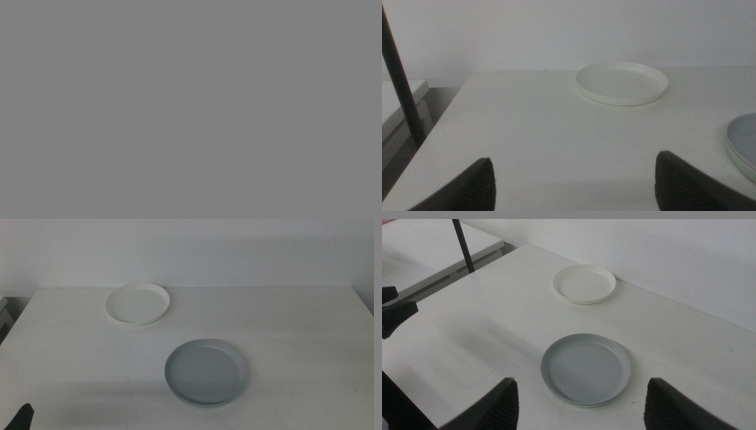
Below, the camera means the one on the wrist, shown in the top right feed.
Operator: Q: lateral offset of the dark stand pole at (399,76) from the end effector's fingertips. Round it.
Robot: Left 26 cm.
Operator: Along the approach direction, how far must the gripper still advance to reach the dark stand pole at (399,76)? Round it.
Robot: 29 cm.
